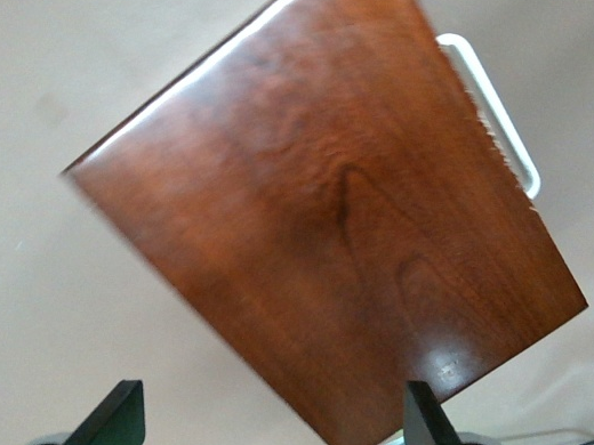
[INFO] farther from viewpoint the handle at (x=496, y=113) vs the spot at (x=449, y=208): The handle at (x=496, y=113).
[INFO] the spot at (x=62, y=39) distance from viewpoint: 46.3 centimeters.
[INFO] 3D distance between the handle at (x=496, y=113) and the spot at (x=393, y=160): 27.1 centimeters.
